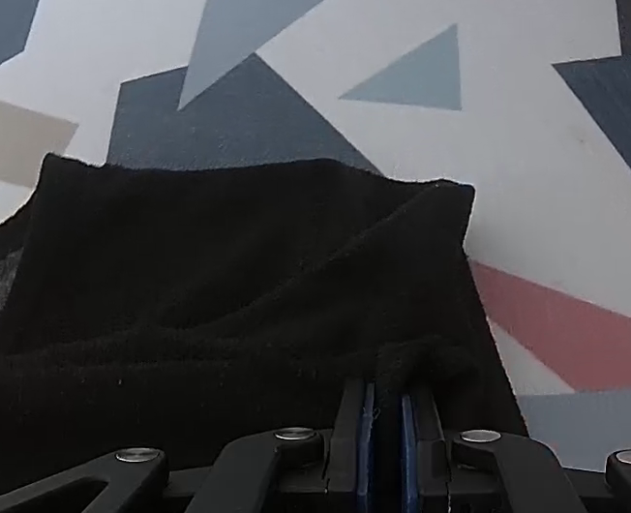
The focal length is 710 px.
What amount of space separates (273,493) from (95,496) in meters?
0.023

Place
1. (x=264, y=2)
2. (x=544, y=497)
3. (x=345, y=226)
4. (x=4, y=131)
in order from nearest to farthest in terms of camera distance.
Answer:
1. (x=544, y=497)
2. (x=345, y=226)
3. (x=4, y=131)
4. (x=264, y=2)

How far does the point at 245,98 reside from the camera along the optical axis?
28.6 cm

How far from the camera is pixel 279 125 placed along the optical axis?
0.270m

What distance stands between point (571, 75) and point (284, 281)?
0.159 metres

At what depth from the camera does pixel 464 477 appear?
0.307ft

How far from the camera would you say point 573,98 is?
25.9cm

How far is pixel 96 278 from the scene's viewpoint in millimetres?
202

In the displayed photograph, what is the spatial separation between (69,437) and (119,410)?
0.014m

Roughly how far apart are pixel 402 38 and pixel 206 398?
0.203 m

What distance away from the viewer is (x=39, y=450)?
151 millimetres

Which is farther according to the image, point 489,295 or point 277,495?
point 489,295

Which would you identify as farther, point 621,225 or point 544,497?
point 621,225

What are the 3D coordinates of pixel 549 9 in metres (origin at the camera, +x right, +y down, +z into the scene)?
(0.105, -0.113, 0.304)

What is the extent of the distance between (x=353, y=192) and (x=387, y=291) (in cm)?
4.9

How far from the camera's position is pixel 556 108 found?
0.840 feet

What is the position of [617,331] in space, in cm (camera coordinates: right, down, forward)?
(8.4, 2.1, 18.9)

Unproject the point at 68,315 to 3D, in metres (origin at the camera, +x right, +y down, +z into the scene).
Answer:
(-0.070, 0.017, 0.197)

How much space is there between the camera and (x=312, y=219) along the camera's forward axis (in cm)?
20.8

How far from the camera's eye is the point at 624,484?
3.15 inches

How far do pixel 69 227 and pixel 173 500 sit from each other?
0.484ft

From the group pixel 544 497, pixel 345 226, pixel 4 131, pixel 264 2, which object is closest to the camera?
pixel 544 497
